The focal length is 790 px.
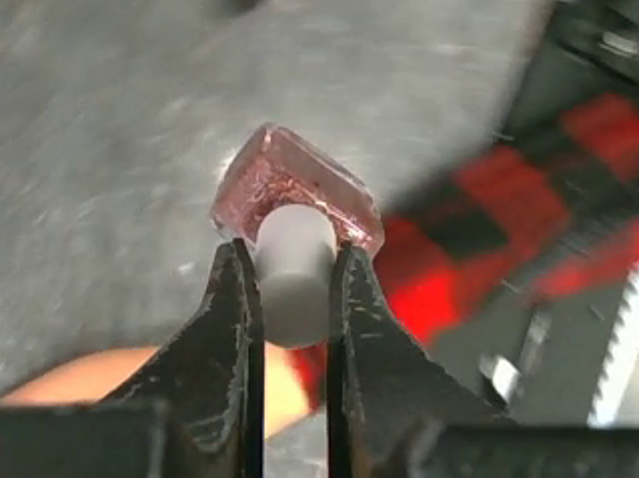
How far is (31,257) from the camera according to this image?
37.0 cm

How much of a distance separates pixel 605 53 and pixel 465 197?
146mm

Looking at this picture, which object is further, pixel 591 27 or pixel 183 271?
pixel 591 27

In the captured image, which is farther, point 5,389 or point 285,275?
point 5,389

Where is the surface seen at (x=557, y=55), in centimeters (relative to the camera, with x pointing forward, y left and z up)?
(46.2, -14.3, 11.0)

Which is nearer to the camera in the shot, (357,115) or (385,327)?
(385,327)

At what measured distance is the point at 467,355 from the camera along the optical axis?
0.437 meters

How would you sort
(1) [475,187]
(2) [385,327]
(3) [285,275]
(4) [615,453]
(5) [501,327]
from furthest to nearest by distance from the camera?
(5) [501,327]
(1) [475,187]
(3) [285,275]
(2) [385,327]
(4) [615,453]

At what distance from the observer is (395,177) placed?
429 mm

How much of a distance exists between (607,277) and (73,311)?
0.988ft

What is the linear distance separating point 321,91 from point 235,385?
1.109 feet

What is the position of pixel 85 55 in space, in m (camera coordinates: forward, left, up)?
(0.379, 0.116, 0.091)

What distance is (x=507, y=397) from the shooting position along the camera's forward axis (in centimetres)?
44.3

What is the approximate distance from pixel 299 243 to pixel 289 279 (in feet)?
0.034

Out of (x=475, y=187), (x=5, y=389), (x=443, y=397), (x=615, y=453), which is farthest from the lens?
(x=475, y=187)

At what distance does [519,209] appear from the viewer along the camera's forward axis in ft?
1.314

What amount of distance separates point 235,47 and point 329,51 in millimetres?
52

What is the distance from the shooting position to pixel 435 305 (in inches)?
14.90

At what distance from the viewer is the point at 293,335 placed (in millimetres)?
155

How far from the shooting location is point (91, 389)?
35.1cm

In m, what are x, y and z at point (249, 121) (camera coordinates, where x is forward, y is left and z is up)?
(0.405, 0.036, 0.062)

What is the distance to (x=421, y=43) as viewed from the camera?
1.434ft

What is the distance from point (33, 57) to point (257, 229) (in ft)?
0.829
